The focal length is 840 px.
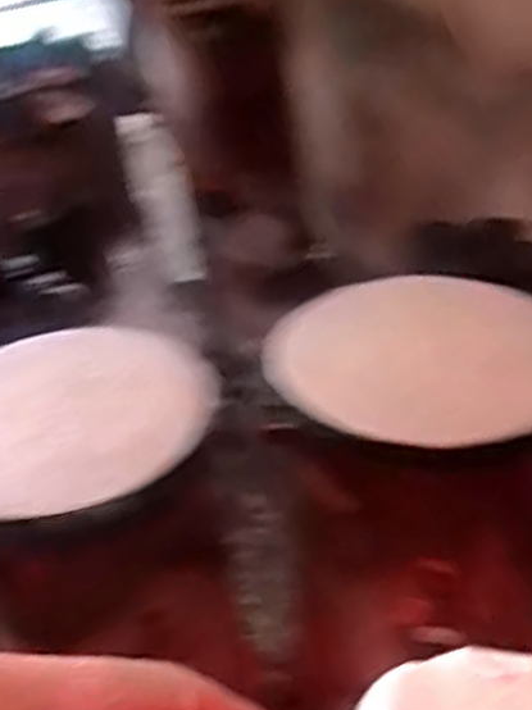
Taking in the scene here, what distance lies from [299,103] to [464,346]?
4.414 feet

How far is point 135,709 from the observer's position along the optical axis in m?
0.285

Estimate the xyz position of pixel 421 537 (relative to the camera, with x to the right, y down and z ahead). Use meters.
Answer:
(0.196, 0.232, 1.062)

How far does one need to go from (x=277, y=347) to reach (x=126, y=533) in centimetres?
32.0

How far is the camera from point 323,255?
7.601ft

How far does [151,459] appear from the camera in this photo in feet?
3.131

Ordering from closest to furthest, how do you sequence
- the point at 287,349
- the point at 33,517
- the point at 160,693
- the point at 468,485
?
the point at 160,693 < the point at 33,517 < the point at 468,485 < the point at 287,349

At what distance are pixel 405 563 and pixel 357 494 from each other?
0.464 feet

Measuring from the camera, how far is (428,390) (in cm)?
105.7

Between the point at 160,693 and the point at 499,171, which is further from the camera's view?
the point at 499,171

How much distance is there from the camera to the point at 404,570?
110.1 cm

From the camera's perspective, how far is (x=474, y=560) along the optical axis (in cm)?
107.0

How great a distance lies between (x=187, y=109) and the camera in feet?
8.859

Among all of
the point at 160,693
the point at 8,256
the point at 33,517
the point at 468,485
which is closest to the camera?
the point at 160,693

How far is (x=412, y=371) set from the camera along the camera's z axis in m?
1.068

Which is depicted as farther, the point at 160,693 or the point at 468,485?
the point at 468,485

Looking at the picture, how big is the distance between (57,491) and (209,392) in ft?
0.838

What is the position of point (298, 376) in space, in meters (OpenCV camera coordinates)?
(0.040, 0.028, 1.066)

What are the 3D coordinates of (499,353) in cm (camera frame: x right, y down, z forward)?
(28.9, 0.0, 107.0)

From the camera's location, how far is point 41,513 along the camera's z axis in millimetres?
900

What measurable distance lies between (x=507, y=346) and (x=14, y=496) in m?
0.624

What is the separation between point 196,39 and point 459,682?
218.4 centimetres

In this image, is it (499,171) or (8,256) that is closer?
(499,171)
